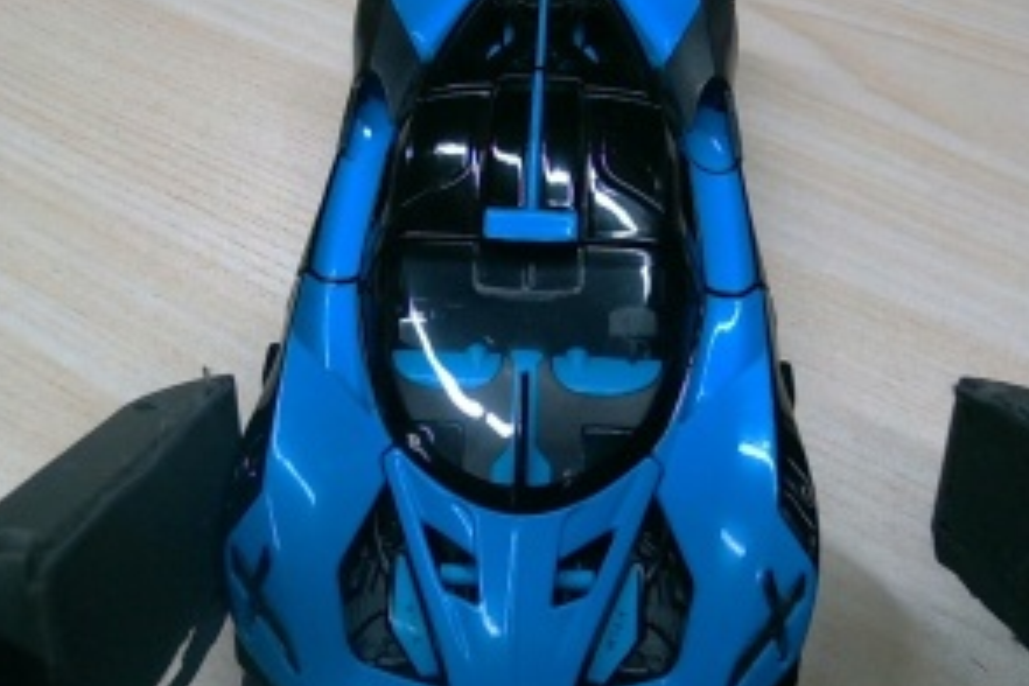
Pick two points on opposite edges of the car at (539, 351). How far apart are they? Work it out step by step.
True size ≈ 6.4 cm
Edges: (271, 351), (775, 351)
Apparent size = 775 - 271 = 504 px
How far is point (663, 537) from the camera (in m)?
0.085
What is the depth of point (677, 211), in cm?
10.1
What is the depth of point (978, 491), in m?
0.080
